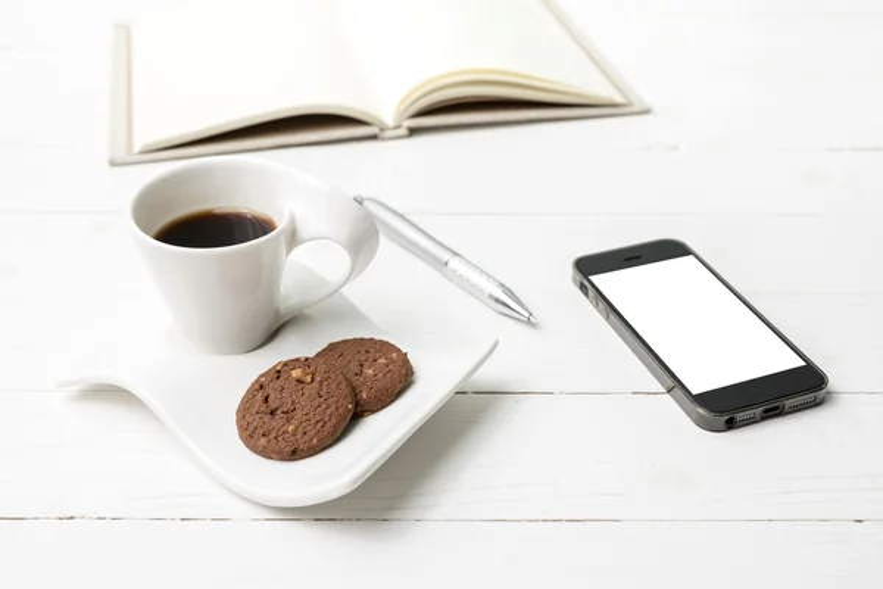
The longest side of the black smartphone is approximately 119 millimetres.
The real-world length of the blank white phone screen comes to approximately 94 millimetres.
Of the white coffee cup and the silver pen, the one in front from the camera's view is the white coffee cup.
